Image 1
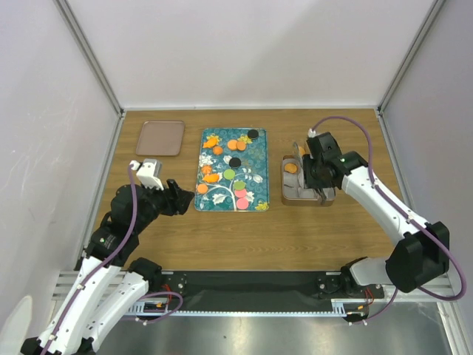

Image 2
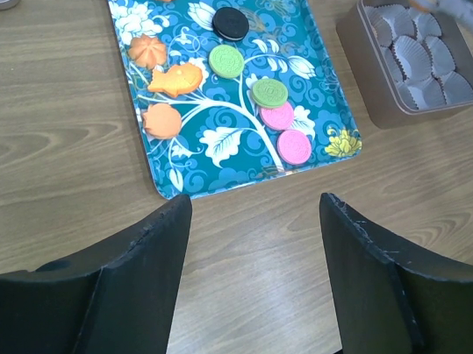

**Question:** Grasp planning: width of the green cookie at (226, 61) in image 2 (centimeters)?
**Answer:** 4.3 centimeters

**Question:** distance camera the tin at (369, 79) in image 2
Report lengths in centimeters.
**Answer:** 47.2 centimeters

